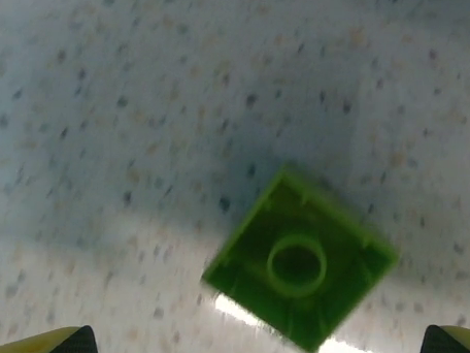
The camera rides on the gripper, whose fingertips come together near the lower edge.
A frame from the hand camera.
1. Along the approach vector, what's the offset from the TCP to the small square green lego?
around 0.8cm
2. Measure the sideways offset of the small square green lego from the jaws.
0.9cm to the right
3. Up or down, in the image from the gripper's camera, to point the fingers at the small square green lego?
up
